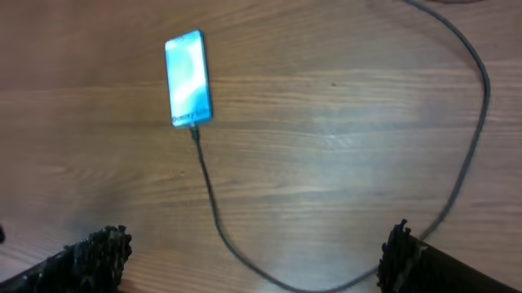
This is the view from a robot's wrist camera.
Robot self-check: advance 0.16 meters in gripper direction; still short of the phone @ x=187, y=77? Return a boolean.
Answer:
True
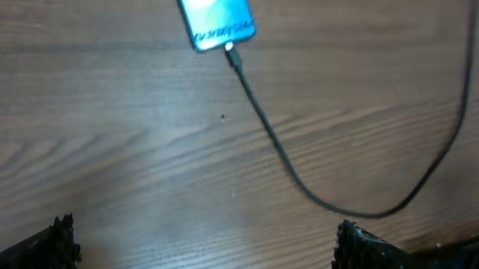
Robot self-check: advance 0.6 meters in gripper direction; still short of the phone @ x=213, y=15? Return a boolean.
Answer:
False
